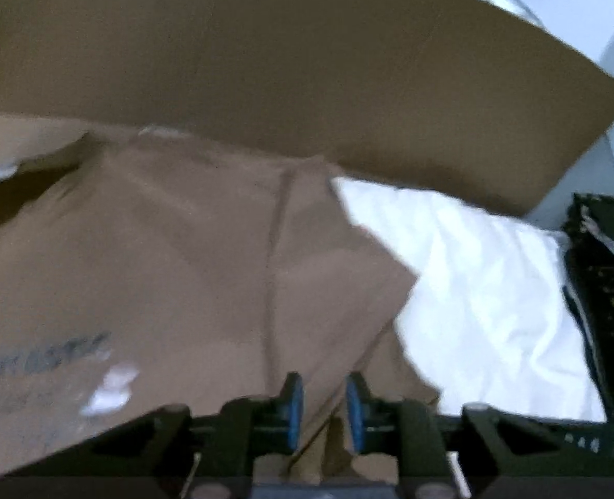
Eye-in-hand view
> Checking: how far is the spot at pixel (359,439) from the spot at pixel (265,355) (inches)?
5.1
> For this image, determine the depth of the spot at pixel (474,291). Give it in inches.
11.8
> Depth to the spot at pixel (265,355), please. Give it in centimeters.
22.1
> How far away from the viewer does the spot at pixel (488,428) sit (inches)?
3.0
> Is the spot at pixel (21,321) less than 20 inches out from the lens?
Yes
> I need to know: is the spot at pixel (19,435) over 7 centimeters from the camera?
Yes
